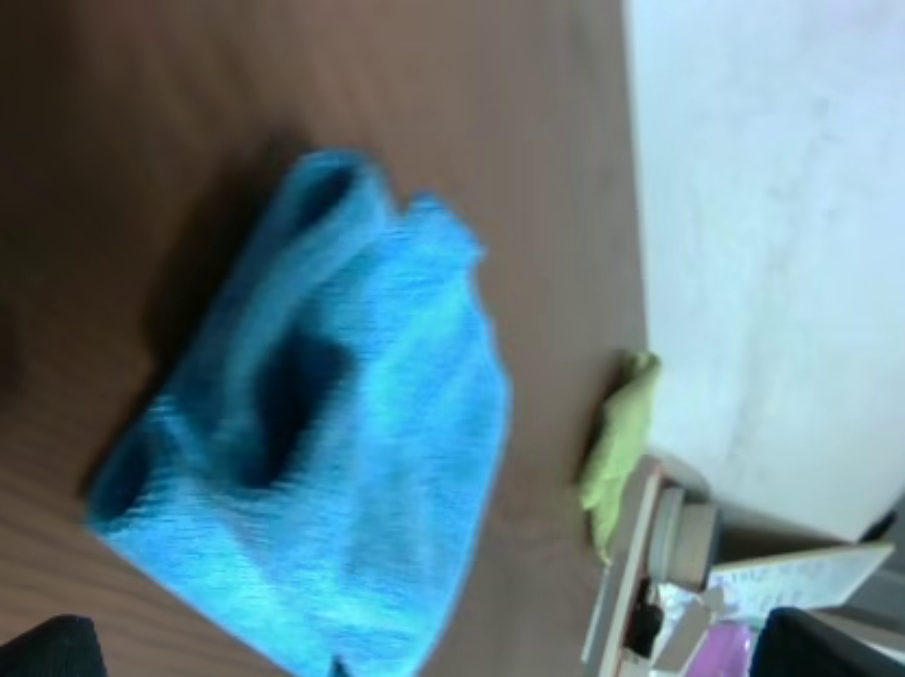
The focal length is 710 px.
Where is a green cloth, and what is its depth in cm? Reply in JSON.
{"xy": [619, 446], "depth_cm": 66.4}
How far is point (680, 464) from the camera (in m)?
1.254
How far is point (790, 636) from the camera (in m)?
0.080
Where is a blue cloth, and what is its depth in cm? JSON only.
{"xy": [294, 483], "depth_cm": 14.1}
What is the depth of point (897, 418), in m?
0.929
